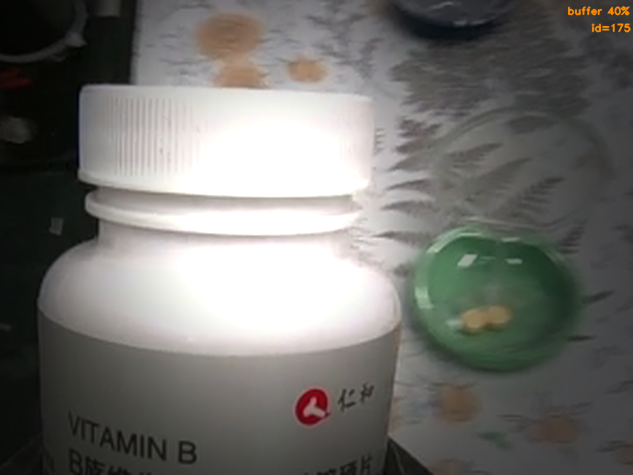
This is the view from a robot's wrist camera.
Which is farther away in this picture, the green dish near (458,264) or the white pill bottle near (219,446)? The green dish
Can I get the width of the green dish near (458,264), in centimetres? ~7.4 cm
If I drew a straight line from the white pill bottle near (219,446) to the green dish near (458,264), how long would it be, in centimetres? ~31.5 cm
